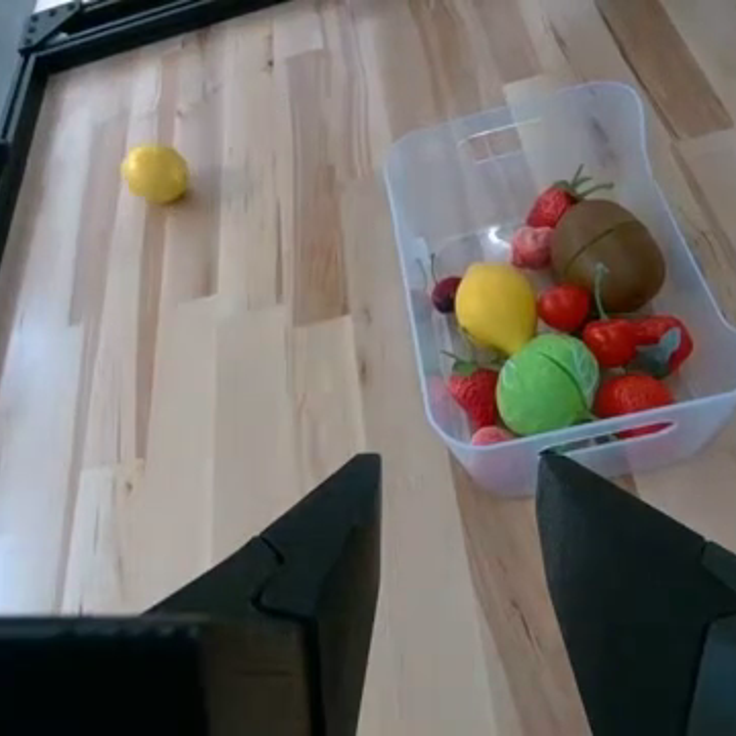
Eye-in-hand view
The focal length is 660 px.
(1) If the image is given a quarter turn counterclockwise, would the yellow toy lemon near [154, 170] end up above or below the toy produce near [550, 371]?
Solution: below
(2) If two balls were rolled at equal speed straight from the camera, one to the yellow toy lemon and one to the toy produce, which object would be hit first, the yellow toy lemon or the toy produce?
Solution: the toy produce
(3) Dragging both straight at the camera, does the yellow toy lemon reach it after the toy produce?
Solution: yes
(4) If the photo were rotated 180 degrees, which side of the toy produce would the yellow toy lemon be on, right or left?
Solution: right
